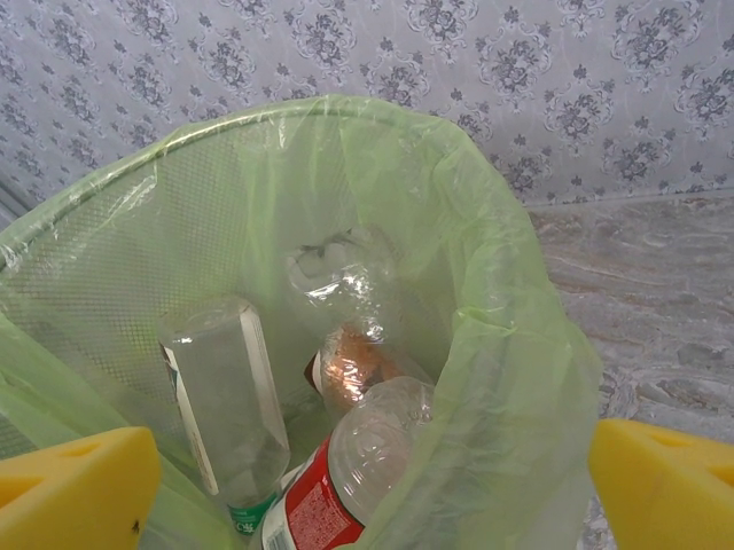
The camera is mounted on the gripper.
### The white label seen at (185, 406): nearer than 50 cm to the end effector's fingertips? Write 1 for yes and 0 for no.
1

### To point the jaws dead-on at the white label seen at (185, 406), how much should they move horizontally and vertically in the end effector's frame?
left: 11.8 cm and down: 12.6 cm

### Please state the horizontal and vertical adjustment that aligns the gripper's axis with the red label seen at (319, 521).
left: 2.2 cm and down: 10.8 cm

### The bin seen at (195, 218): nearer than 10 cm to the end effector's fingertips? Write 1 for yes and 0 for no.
0

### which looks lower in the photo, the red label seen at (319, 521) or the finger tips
the red label seen at (319, 521)

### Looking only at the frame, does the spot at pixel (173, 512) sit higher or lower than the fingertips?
lower

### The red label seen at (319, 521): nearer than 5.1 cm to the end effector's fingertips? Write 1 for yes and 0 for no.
0

